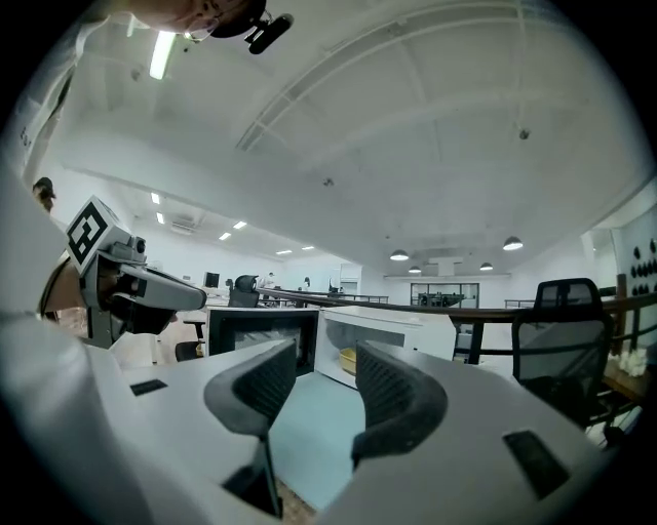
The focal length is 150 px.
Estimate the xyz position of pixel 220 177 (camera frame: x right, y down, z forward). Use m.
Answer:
(-1.697, -1.371, 2.012)

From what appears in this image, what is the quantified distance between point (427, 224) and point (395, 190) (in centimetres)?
177.9

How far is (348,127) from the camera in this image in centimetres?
197.2

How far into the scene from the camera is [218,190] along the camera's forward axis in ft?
6.62

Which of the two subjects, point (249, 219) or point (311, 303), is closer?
point (311, 303)

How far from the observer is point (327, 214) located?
12.007 feet

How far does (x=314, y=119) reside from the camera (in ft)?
6.11

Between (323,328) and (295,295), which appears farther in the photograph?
(295,295)

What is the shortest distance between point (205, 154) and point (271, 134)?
3.643ft

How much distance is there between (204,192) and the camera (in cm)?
187.9

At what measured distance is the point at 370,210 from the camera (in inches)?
156.26

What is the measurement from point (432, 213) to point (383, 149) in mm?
2428

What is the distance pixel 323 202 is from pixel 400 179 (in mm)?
1799

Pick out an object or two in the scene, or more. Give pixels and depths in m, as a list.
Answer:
- container [349,359]: 0.458 m

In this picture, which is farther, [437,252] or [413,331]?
[437,252]

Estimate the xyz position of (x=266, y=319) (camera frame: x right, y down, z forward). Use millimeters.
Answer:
(-169, 158, 406)

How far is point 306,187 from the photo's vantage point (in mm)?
3147

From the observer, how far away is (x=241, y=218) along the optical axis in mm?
2368
